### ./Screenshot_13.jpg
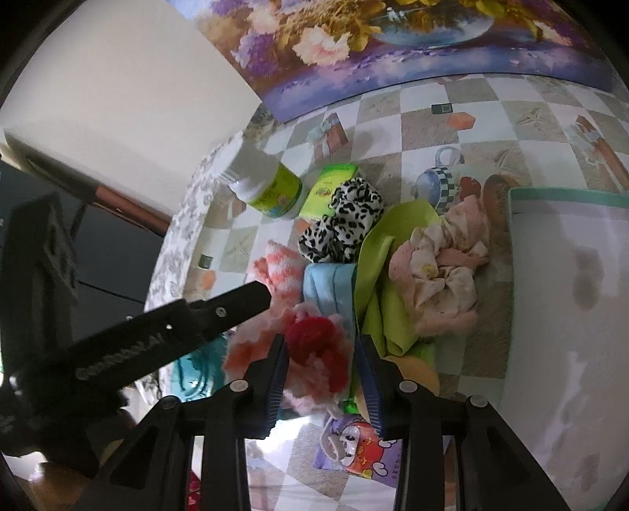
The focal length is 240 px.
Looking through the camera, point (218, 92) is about 398 millimeters away.
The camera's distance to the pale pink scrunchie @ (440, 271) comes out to 133 millimeters.
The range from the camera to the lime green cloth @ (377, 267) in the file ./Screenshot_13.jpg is 153 millimeters.
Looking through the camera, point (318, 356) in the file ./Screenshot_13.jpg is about 131 millimeters away.
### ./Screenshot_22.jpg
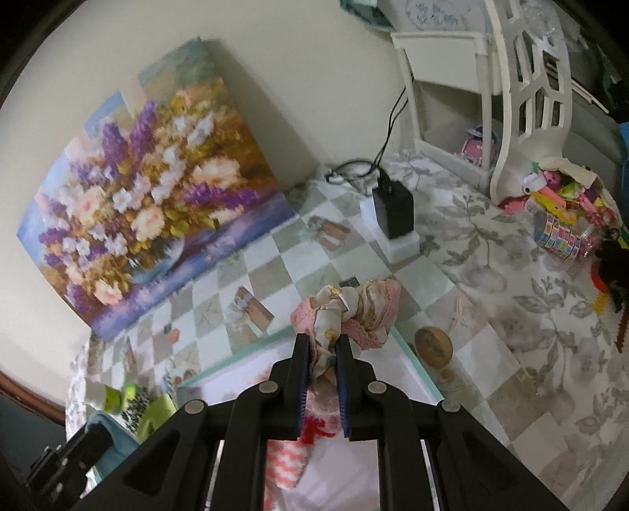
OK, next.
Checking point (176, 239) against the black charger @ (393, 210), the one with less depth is the black charger @ (393, 210).
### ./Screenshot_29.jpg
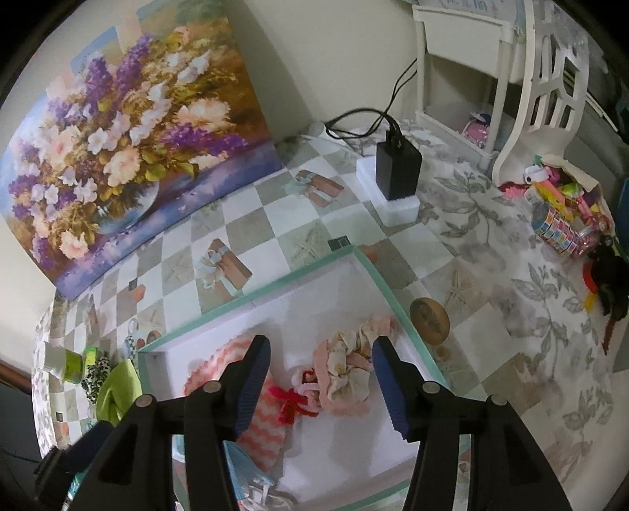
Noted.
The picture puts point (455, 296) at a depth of 235 millimeters.
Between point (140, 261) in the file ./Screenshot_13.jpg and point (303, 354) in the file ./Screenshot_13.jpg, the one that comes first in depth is point (303, 354) in the file ./Screenshot_13.jpg.
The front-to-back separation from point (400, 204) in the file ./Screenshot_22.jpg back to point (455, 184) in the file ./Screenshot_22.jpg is 113 millimeters.
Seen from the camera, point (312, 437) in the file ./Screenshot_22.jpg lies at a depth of 208 millimeters.
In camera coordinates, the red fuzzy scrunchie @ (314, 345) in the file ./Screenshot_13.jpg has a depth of 130 millimeters.
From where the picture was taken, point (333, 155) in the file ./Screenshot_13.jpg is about 267 millimeters away.
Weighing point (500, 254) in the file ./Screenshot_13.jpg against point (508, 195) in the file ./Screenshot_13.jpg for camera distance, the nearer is point (508, 195) in the file ./Screenshot_13.jpg.
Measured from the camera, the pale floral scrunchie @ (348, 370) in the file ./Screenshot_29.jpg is 186 millimeters away.
